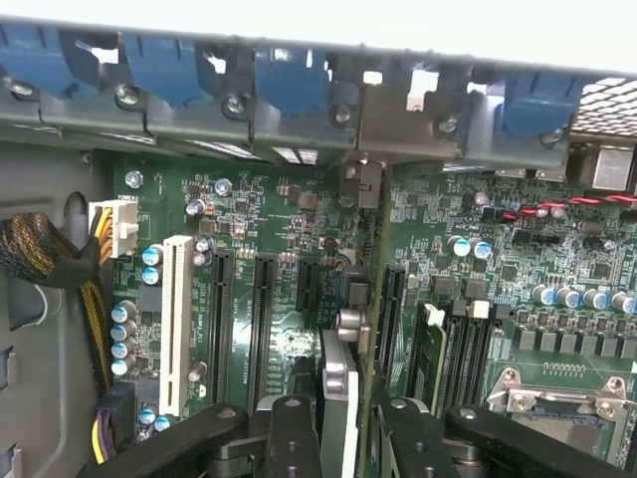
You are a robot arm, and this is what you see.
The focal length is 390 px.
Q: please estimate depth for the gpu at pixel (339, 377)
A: 4.9 in
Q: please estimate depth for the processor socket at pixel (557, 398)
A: 7.7 in
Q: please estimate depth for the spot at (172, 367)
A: 7.3 in
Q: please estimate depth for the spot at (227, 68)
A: 2.9 in
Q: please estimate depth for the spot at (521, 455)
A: 3.3 in
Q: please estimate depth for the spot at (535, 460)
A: 3.2 in
